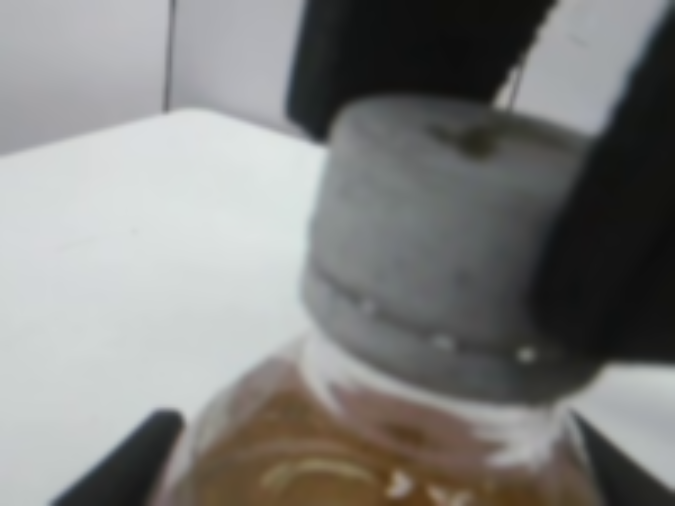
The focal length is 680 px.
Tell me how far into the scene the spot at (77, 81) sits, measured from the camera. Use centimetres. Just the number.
71.6
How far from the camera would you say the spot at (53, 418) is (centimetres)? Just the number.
32.0
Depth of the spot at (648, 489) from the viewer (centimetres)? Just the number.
8.9
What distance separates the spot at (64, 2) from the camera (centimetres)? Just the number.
67.0
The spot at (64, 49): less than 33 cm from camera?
No.
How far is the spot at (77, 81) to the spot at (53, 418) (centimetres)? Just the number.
49.0
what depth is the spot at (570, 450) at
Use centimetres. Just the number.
10.1
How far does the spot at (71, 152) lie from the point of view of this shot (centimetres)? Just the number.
60.6
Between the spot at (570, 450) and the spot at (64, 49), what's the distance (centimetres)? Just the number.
70.4
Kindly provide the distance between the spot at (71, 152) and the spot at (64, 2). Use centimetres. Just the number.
16.9
